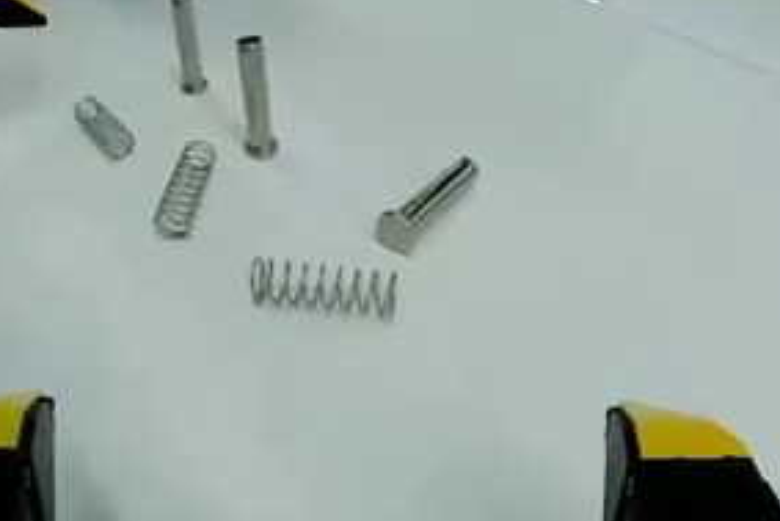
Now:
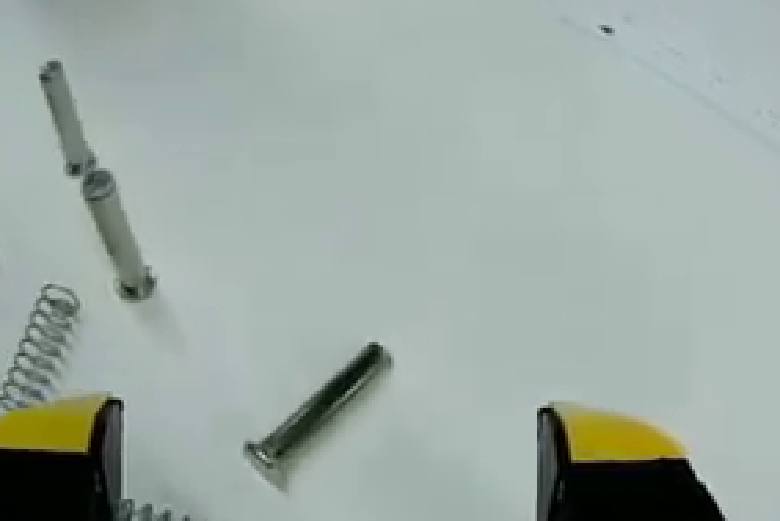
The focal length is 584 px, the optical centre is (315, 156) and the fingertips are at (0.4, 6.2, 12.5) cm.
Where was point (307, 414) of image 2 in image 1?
[427, 195]
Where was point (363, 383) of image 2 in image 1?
[461, 180]
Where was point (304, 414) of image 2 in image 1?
[421, 197]
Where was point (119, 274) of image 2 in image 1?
[250, 135]
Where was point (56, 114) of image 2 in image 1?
[180, 38]
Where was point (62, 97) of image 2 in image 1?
[187, 23]
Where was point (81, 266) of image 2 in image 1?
[209, 142]
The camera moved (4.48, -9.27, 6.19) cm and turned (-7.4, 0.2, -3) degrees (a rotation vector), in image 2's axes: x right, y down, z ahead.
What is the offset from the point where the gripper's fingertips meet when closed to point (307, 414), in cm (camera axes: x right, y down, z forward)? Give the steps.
In image 1: (427, 195)
Lens distortion: large, but it mostly cancels out here
Without the rotation = (427, 195) rotated by (7.4, -0.2, 3) degrees = (425, 125)
Shift in y = 125 - 414 = -289 px
Pixels from centre = 125 - 156 = -31 px
Depth = (focal length * move down - pixels from centre * move ahead) / shift = (584 * (-9.27) - (-31) * 6.19) / (-289) = (-5413.68 - (-191.89)) / (-289) = -5221.79 / (-289) = 18.1 cm
Right of the camera ≈ -0.3 cm
Down from the camera ≈ 8.6 cm
From the fingertips = (right, down, depth) - fingertips = (-0.3, 8.6, 18.1) - (0.4, 6.2, 12.5) = (-0.7, 2.4, 5.6) cm
Between the fingers? no
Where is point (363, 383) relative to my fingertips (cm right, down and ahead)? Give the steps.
In image 1: (461, 180)
Lens distortion: small
Without the rotation = (461, 180) rotated by (7.4, -0.2, 3) degrees = (460, 112)
Shift in y = 112 - 383 = -271 px
Pixels from centre = 112 - 156 = -44 px
Depth = (focal length * move down - pixels from centre * move ahead) / shift = (584 * (-9.27) - (-44) * 6.19) / (-271) = (-5413.68 - (-272.36)) / (-271) = -5141.32 / (-271) = 19.0 cm
Right of the camera ≈ 1.7 cm
Down from the camera ≈ 7.8 cm
From the fingertips = (right, down, depth) - fingertips = (1.7, 7.8, 19.0) - (0.4, 6.2, 12.5) = (1.3, 1.6, 6.5) cm
Between the fingers? no
